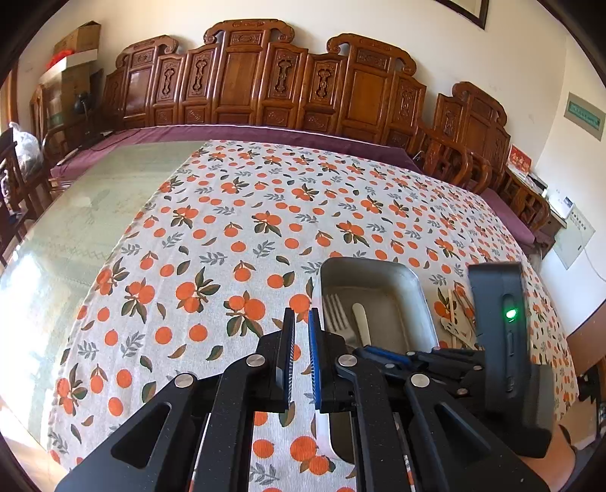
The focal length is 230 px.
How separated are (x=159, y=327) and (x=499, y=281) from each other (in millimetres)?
292

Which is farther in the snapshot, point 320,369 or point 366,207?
point 366,207

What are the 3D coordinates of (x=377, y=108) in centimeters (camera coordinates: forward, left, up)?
(105.4, -41.4, 82.9)

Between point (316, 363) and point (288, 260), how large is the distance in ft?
0.781

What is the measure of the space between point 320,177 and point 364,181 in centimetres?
11.4

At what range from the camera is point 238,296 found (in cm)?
26.5

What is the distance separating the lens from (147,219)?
328 mm

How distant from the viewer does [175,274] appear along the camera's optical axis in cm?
26.8

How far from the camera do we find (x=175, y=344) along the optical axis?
0.683 feet

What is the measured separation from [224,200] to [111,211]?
0.236 m

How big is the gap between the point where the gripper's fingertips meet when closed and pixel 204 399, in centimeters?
7.6

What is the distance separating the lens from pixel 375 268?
26.9 centimetres

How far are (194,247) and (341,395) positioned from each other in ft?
0.972

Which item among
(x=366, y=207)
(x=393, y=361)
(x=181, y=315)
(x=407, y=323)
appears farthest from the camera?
(x=366, y=207)

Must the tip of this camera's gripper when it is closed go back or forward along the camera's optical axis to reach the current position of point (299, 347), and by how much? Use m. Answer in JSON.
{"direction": "forward", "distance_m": 0.103}

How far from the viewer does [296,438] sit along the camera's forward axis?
0.544ft

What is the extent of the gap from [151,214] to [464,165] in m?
1.007

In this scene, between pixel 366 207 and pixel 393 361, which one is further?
pixel 366 207

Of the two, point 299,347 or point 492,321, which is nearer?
point 492,321

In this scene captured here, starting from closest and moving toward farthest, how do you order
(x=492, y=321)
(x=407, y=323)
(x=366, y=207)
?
1. (x=492, y=321)
2. (x=407, y=323)
3. (x=366, y=207)

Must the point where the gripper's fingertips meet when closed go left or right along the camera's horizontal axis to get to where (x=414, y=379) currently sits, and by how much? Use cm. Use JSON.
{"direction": "right", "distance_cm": 3.8}

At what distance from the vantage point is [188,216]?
347 millimetres

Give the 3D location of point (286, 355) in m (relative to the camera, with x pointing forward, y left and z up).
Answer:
(0.084, 0.006, -0.038)

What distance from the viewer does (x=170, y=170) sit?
1.476ft

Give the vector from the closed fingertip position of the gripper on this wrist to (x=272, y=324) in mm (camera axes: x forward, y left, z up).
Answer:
(116, 33, -39)

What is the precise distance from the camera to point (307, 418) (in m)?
0.182

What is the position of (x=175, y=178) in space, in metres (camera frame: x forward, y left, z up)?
(0.426, 0.272, 0.169)
